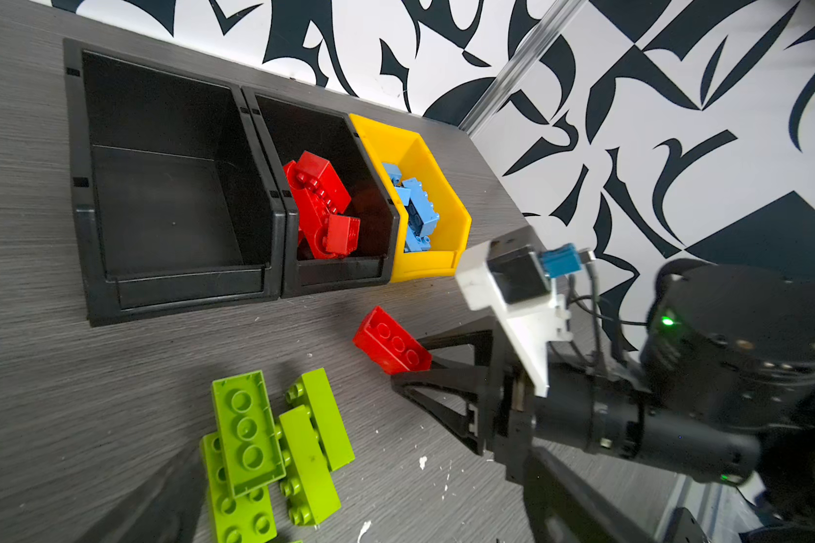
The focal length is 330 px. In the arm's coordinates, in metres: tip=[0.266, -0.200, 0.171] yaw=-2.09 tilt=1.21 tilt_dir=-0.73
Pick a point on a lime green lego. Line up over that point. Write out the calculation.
Lime green lego: pixel (254, 466)
Going straight down, the gripper lands at: (239, 522)
Offset right in the image ≈ 0.002 m
Offset up in the image ≈ 0.025 m
Image right, in the arm's axes = (cos(yaw), sin(yaw)) = (cos(-2.09), sin(-2.09)) = (-0.496, -0.868)
Image up, in the arm's axes = (-sin(yaw), cos(yaw)) = (0.868, -0.496)
Move = offset right * image right + offset up * image up = 0.002 * (-0.496, -0.868) + 0.025 * (0.868, -0.496) = (0.021, -0.014) m
Target = tip + move = (0.266, -0.200) + (0.021, -0.014) = (0.287, -0.214) m
Length of the move = sqrt(0.021^2 + (-0.014)^2) = 0.025 m
Lined up to begin with (within 0.02 m)? 0.025 >= 0.02, so no
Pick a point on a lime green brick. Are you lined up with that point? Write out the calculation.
Lime green brick: pixel (306, 486)
Going straight down, the gripper lands at: (239, 522)
Offset right in the image ≈ 0.035 m
Offset up in the image ≈ 0.018 m
Image right, in the arm's axes = (cos(yaw), sin(yaw)) = (cos(-2.09), sin(-2.09)) = (-0.496, -0.868)
Image up, in the arm's axes = (-sin(yaw), cos(yaw)) = (0.868, -0.496)
Move = offset right * image right + offset up * image up = 0.035 * (-0.496, -0.868) + 0.018 * (0.868, -0.496) = (-0.002, -0.039) m
Target = tip + move = (0.266, -0.200) + (-0.002, -0.039) = (0.264, -0.239) m
Length of the move = sqrt((-0.002)^2 + (-0.039)^2) = 0.039 m
Lined up (within 0.02 m)? 0.039 >= 0.02, so no
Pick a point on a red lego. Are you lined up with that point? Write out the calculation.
Red lego: pixel (382, 337)
Going straight down, the gripper lands at: (239, 522)
Offset right in the image ≈ 0.079 m
Offset up in the image ≈ 0.114 m
Image right, in the arm's axes = (cos(yaw), sin(yaw)) = (cos(-2.09), sin(-2.09)) = (-0.496, -0.868)
Image up, in the arm's axes = (-sin(yaw), cos(yaw)) = (0.868, -0.496)
Move = offset right * image right + offset up * image up = 0.079 * (-0.496, -0.868) + 0.114 * (0.868, -0.496) = (0.060, -0.125) m
Target = tip + move = (0.266, -0.200) + (0.060, -0.125) = (0.326, -0.325) m
Length of the move = sqrt(0.060^2 + (-0.125)^2) = 0.139 m
Lined up (within 0.02 m)? 0.139 >= 0.02, so no
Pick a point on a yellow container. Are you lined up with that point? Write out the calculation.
Yellow container: pixel (395, 145)
Going straight down, the gripper lands at: (239, 522)
Offset right in the image ≈ 0.107 m
Offset up in the image ≈ 0.385 m
Image right, in the arm's axes = (cos(yaw), sin(yaw)) = (cos(-2.09), sin(-2.09)) = (-0.496, -0.868)
Image up, in the arm's axes = (-sin(yaw), cos(yaw)) = (0.868, -0.496)
Move = offset right * image right + offset up * image up = 0.107 * (-0.496, -0.868) + 0.385 * (0.868, -0.496) = (0.281, -0.284) m
Target = tip + move = (0.266, -0.200) + (0.281, -0.284) = (0.547, -0.484) m
Length of the move = sqrt(0.281^2 + (-0.284)^2) = 0.400 m
Lined up (within 0.02 m)? 0.400 >= 0.02, so no
